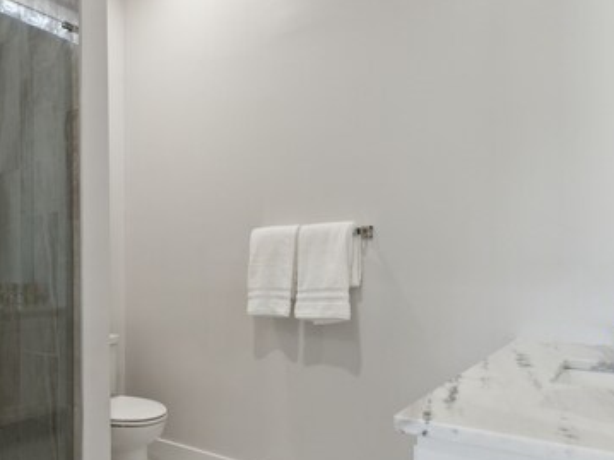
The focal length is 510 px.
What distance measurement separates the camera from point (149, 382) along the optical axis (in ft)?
8.94

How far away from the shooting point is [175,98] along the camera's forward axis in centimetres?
270

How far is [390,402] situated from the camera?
1.99 metres

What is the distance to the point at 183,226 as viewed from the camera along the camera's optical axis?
8.65 feet

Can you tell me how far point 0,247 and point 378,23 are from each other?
172 cm

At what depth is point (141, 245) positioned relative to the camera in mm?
2811

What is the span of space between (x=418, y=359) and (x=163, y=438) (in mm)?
1531

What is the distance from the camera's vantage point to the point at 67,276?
5.97 ft

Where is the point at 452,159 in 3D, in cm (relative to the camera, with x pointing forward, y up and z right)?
(195, 25, 53)

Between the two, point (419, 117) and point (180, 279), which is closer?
point (419, 117)

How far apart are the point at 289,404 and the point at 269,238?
2.48 feet

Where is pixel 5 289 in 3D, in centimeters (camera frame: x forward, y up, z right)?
(185, -23, -116)

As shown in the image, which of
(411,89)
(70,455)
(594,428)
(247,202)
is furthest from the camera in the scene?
(247,202)

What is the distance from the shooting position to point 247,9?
2.48 metres

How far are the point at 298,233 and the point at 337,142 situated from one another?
16.3 inches

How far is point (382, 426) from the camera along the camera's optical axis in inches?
79.0

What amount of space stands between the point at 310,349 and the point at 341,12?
1433 millimetres

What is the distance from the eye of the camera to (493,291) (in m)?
1.83

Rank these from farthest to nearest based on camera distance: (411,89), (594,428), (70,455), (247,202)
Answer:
(247,202) → (411,89) → (70,455) → (594,428)

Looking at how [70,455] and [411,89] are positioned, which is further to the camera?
[411,89]

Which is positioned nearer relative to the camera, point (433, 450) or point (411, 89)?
point (433, 450)

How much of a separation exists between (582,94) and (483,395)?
1.18m

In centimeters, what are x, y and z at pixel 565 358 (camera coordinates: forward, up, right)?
(142, -36, 70)
